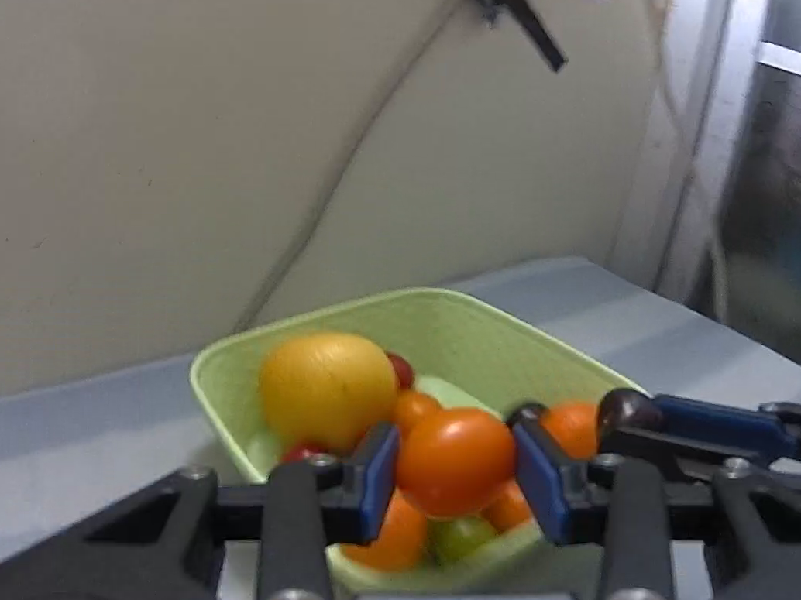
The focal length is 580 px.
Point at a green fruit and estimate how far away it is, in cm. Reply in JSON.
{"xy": [453, 538], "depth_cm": 22.0}
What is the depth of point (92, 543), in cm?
6.8
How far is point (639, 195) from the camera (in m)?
0.610
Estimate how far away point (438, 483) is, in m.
0.214
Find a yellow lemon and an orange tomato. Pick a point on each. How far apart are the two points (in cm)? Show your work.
Yellow lemon: at (324, 388), depth ~ 23.7 cm
Orange tomato: at (453, 464), depth ~ 21.6 cm
Gap in the image plane ~ 6.1 cm
Depth gap = 23.7 - 21.6 = 2.1 cm
Distance = sqrt(gap in the image plane**2 + depth gap**2) = sqrt(6.1**2 + 2.1**2) = 6.5 cm
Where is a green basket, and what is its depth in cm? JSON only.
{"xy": [475, 356], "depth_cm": 33.7}
